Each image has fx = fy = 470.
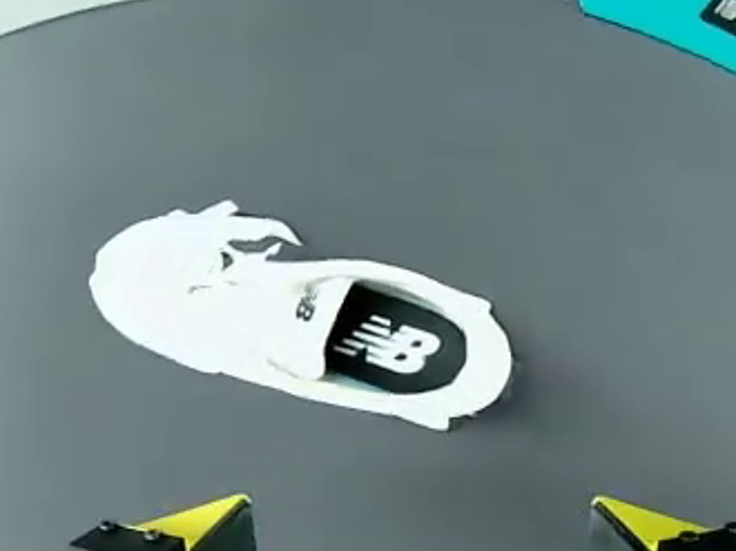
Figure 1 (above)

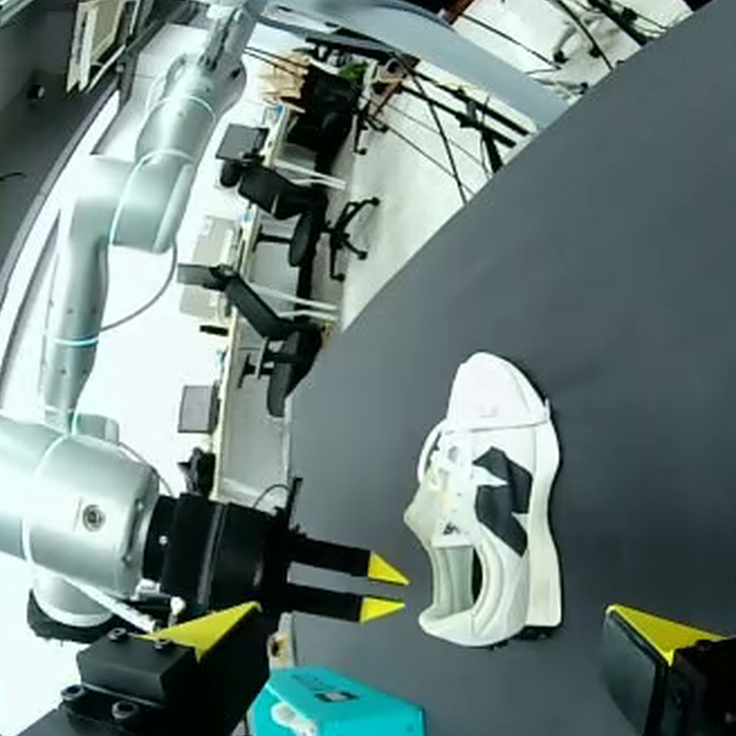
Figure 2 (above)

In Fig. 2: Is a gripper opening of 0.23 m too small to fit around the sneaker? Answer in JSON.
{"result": false}

